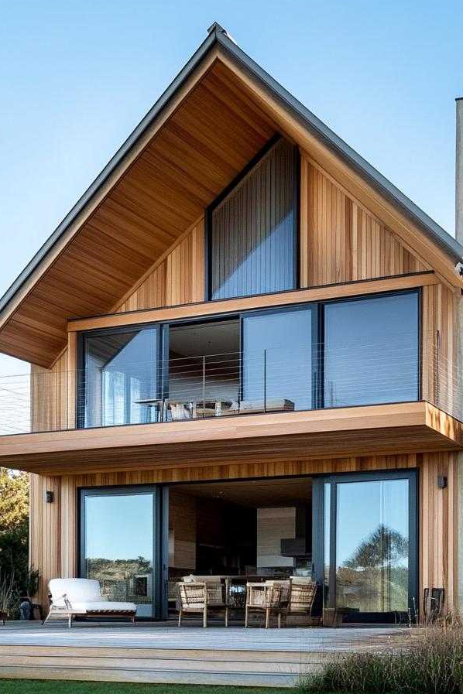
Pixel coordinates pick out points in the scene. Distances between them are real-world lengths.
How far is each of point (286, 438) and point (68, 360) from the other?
16.1ft

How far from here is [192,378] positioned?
17381 mm

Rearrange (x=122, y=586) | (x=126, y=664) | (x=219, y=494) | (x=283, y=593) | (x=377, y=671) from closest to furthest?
(x=377, y=671), (x=126, y=664), (x=283, y=593), (x=122, y=586), (x=219, y=494)

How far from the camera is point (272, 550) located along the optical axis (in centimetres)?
2128

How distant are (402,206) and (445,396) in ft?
8.69

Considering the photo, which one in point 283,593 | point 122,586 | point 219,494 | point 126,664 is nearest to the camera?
point 126,664

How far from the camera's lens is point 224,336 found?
56.3ft

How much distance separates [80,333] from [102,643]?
7689mm

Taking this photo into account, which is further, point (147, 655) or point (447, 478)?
point (447, 478)

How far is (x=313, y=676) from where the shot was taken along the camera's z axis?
321 inches

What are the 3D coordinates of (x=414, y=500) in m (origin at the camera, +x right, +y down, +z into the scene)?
(2.50, 2.09, 13.97)

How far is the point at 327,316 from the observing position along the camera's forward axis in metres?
14.9

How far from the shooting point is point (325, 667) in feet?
26.7

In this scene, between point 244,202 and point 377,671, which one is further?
point 244,202

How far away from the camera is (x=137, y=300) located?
16662 millimetres

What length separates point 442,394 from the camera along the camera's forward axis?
13.9 meters

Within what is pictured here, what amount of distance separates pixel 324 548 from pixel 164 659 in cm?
531

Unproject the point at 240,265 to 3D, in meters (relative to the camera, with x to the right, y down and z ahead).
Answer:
(0.14, -1.25, 15.93)

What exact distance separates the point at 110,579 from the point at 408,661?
8.91 metres

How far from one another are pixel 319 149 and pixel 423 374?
3.38m

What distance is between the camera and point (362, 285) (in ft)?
48.3

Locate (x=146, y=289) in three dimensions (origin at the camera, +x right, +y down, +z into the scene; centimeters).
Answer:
(-136, -92, 1662)

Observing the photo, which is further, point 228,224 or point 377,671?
point 228,224
